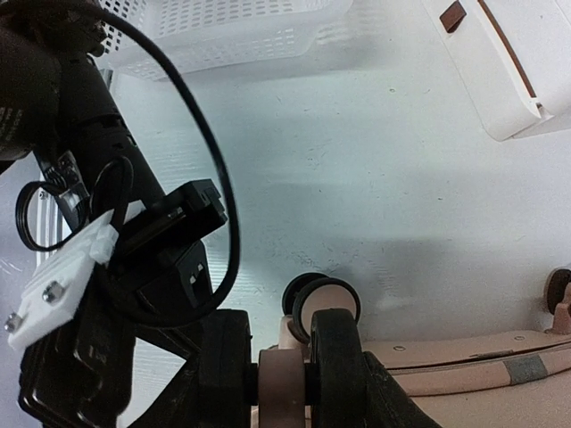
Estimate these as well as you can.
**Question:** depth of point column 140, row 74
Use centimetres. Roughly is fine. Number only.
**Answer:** 28

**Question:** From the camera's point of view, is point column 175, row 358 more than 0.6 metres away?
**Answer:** no

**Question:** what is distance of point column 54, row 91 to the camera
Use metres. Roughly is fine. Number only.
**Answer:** 0.10

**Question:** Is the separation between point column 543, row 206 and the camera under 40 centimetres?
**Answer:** yes

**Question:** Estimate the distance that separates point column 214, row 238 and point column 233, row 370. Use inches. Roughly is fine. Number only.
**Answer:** 9

